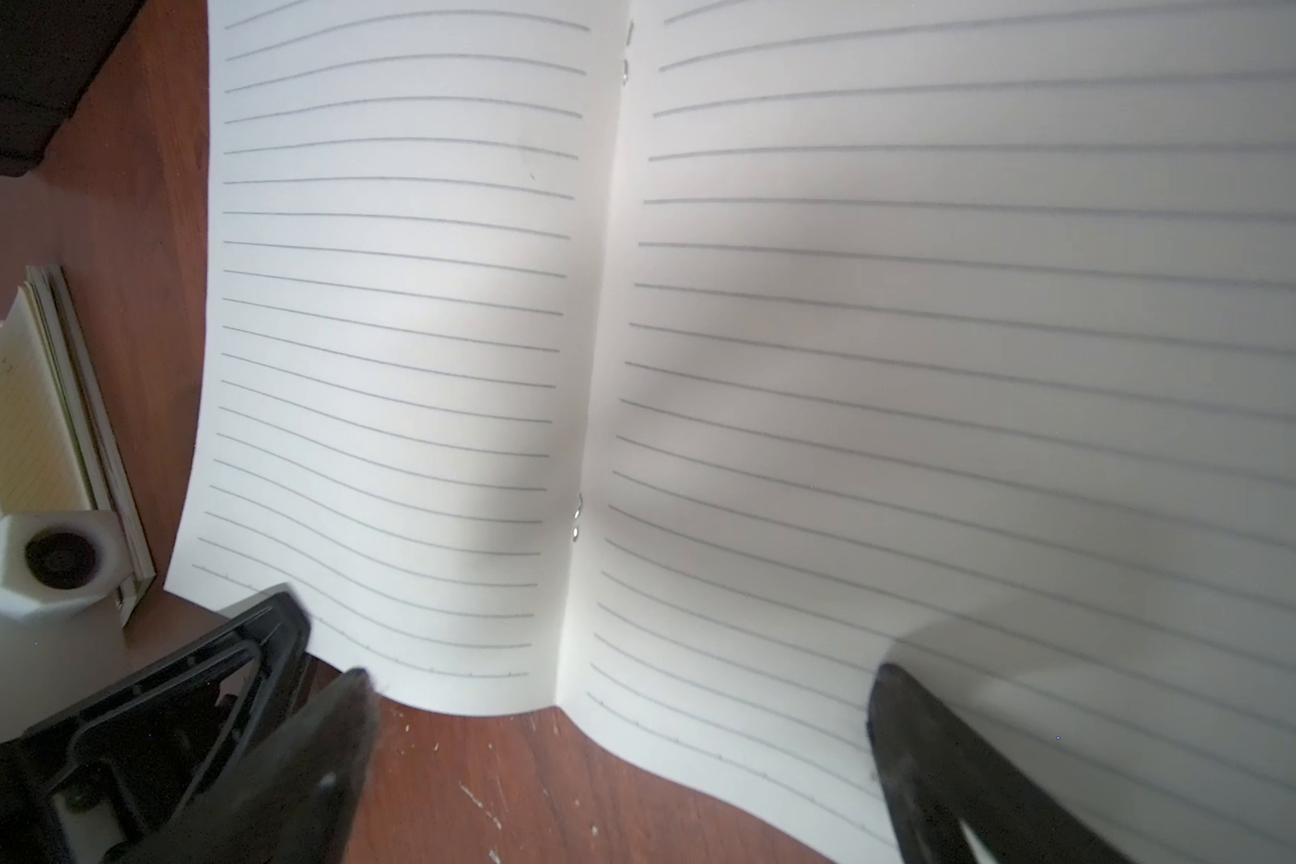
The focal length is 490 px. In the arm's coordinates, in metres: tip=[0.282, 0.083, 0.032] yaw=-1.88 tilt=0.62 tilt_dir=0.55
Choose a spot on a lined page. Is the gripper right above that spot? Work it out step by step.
Lined page: pixel (412, 113)
Going straight down, the gripper lands at: (678, 637)
Error right in the picture ≈ -0.070 m
Error up in the picture ≈ 0.120 m
Picture right, in the arm's axes = (cos(yaw), sin(yaw)) = (cos(-1.88), sin(-1.88)) = (-0.304, -0.953)
Picture up, in the arm's axes = (-sin(yaw), cos(yaw)) = (0.953, -0.304)
Move = error right × picture right + error up × picture up = -0.070 × (-0.304, -0.953) + 0.120 × (0.953, -0.304) = (0.136, 0.030) m
Target = tip + move = (0.282, 0.083) + (0.136, 0.030) = (0.418, 0.113) m
Distance to move = √(0.136² + 0.030²) = 0.139 m
Lined up (within 0.02 m)? 0.139 ≥ 0.02, so no
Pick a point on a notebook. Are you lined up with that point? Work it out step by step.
Notebook: pixel (778, 336)
Going straight down, the gripper lands at: (678, 637)
Error right in the picture ≈ 0.022 m
Error up in the picture ≈ 0.065 m
Picture right, in the arm's axes = (cos(yaw), sin(yaw)) = (cos(-1.88), sin(-1.88)) = (-0.304, -0.953)
Picture up, in the arm's axes = (-sin(yaw), cos(yaw)) = (0.953, -0.304)
Move = error right × picture right + error up × picture up = 0.022 × (-0.304, -0.953) + 0.065 × (0.953, -0.304) = (0.055, -0.041) m
Target = tip + move = (0.282, 0.083) + (0.055, -0.041) = (0.337, 0.042) m
Distance to move = √(0.055² + (-0.041)²) = 0.069 m
Lined up (within 0.02 m)? 0.069 ≥ 0.02, so no
